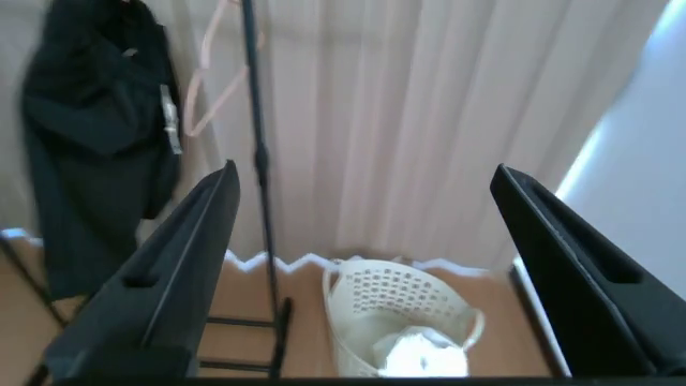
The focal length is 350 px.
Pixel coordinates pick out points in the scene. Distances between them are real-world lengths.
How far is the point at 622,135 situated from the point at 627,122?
0.125 feet

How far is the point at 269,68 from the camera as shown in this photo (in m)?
0.994

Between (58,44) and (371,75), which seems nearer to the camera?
(58,44)

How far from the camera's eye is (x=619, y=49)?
0.931 meters

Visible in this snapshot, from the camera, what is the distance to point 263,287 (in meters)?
1.453

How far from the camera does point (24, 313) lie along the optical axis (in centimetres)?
127.4

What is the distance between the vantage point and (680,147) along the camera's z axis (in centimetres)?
82.6

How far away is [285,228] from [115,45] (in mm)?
951

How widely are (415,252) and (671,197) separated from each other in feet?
2.908

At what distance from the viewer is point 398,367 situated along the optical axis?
847 mm

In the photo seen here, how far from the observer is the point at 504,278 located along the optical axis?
1598 millimetres

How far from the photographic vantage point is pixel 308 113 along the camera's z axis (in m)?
1.089

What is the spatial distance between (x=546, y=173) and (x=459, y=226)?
380 millimetres

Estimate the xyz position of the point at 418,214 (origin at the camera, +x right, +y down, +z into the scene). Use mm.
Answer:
(308, 87, 1378)

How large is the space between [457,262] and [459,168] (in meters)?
0.541

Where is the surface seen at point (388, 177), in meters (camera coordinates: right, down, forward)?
(0.171, -0.058, 1.256)

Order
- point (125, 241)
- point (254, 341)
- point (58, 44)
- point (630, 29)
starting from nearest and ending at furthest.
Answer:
point (58, 44), point (125, 241), point (630, 29), point (254, 341)

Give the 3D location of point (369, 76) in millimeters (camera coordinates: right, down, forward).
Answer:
(81, -344, 1007)

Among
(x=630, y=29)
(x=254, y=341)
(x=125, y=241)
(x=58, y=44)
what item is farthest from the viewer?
(x=254, y=341)

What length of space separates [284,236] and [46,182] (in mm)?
969

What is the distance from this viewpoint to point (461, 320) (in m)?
1.047

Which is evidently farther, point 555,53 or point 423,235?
point 423,235

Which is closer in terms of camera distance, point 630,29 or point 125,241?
point 125,241
